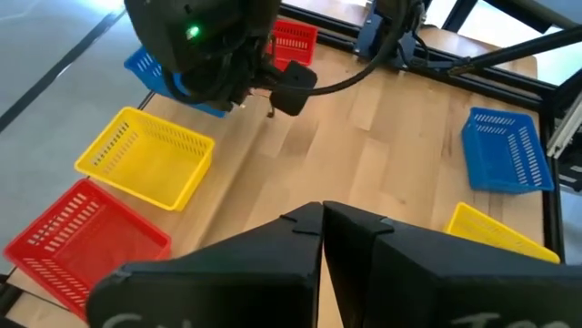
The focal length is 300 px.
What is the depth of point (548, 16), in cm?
68.2
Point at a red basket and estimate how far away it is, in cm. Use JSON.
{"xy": [89, 235], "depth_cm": 39.7}
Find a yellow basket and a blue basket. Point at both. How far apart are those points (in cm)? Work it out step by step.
Yellow basket: at (148, 156), depth ≈ 45.5 cm
Blue basket: at (507, 169), depth ≈ 54.8 cm
Difference in the image plane ≈ 62.9 cm
Depth difference = 54.8 − 45.5 = 9.3 cm
Distance = √(difference in the image plane² + depth difference²) = √(62.9² + 9.3²) = 63.6 cm
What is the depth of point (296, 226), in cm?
7.4
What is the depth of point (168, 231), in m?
0.414
